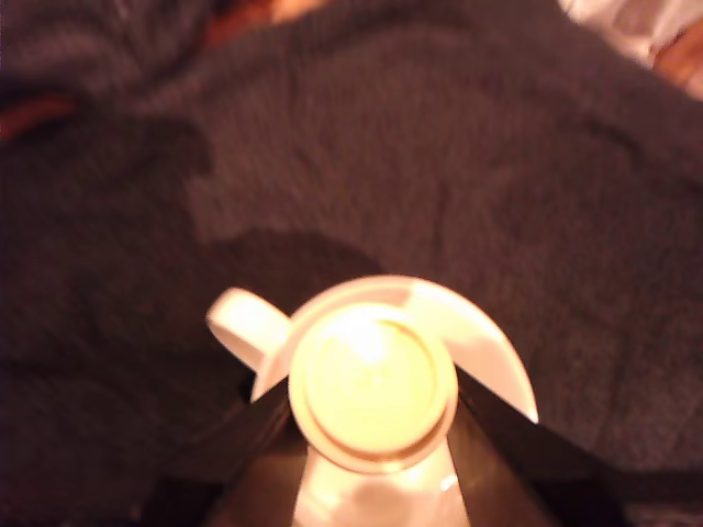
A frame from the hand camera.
Distance of pixel (25,466) from the lens? Use inches. Digits only.
=> 7.4
Distance of pixel (466,359) from the lens? Use inches. Digits only.
=> 6.2
Distance of pixel (592,46) from the lens? Use inches. Digits only.
=> 12.3
Distance of pixel (673,183) from the lens? Use inches. Digits only.
=> 10.8
Distance of pixel (269,45) from the lens? Use inches. Digits only.
=> 11.0
